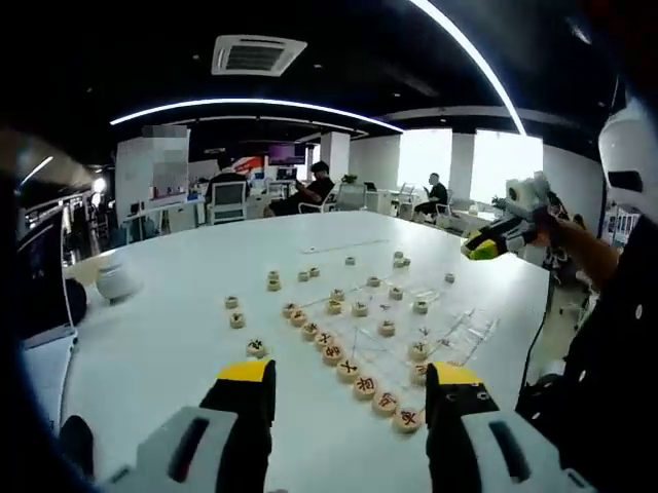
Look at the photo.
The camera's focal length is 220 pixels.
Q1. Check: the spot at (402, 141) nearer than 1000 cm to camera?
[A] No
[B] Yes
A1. B

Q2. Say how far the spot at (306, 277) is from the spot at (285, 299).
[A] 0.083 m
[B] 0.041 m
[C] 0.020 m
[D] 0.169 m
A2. A

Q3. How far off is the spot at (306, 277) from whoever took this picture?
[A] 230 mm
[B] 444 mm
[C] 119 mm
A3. B

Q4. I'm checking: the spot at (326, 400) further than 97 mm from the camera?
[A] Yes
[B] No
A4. A

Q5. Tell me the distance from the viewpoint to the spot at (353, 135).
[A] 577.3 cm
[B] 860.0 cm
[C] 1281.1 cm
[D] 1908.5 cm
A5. A

